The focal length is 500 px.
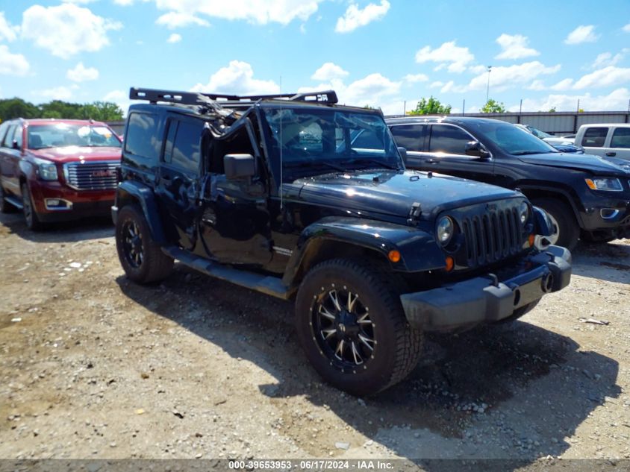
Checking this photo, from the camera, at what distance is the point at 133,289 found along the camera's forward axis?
220 inches

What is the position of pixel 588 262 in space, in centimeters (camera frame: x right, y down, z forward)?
(369, 35, 675)

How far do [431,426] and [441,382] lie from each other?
540 mm

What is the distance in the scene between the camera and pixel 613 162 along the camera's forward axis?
7.30 meters

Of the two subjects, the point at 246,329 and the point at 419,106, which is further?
the point at 419,106

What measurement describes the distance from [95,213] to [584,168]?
7.57 metres

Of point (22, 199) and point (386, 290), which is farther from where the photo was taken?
point (22, 199)

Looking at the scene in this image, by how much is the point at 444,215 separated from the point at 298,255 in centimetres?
104

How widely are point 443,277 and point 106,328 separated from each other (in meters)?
3.09

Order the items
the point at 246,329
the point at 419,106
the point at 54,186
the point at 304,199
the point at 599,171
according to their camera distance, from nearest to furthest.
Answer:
the point at 304,199 → the point at 246,329 → the point at 599,171 → the point at 54,186 → the point at 419,106

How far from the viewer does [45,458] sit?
2.75 m

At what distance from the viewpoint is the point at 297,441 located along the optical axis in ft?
9.57

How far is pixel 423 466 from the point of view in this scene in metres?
2.70

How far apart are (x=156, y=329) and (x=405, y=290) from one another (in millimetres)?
2478

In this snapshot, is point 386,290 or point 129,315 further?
point 129,315

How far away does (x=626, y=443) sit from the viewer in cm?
290

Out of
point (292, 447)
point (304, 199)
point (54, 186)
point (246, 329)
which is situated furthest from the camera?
point (54, 186)

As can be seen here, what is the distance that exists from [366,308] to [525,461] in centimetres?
122

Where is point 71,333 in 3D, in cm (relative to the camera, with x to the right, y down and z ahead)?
(-216, 87, 442)

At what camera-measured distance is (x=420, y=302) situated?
9.45 ft

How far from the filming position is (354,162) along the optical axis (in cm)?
441

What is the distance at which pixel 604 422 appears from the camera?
10.2 ft

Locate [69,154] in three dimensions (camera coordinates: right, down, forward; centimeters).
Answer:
(-426, -141, 867)
